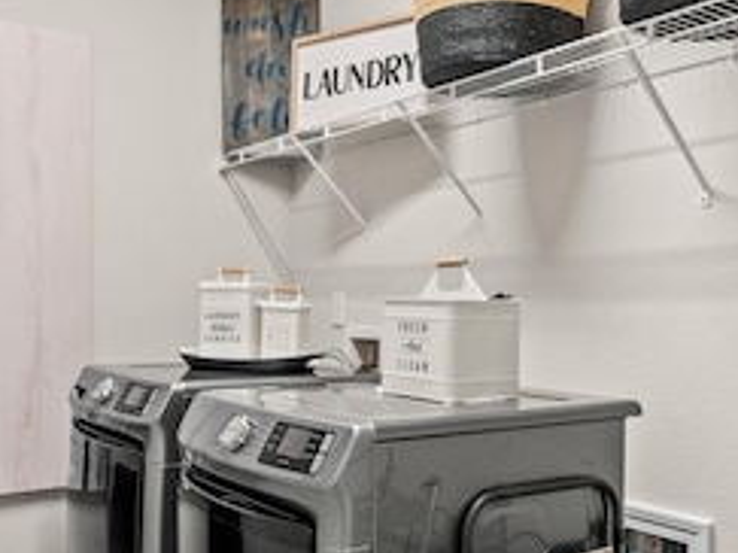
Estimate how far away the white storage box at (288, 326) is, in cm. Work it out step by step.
Edges: (283, 285), (283, 358)
Physical size ≈ 20.1 cm
Apparent size = 358 - 285 = 73 px
Focal length ≈ 940 px
Depth = focal length × physical size / apparent size = 940 × 20.1 / 73 = 258.8 cm
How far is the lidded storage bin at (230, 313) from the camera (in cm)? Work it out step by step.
Edges: (230, 268), (230, 359)
Physical size ≈ 25.2 cm
Apparent size = 359 - 268 = 91 px
Depth = focal length × physical size / apparent size = 940 × 25.2 / 91 = 260.3 cm
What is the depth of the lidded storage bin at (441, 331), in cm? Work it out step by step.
Edges: (449, 259), (449, 403)
Physical size ≈ 28.5 cm
Apparent size = 403 - 259 = 144 px
Depth = focal length × physical size / apparent size = 940 × 28.5 / 144 = 186.0 cm
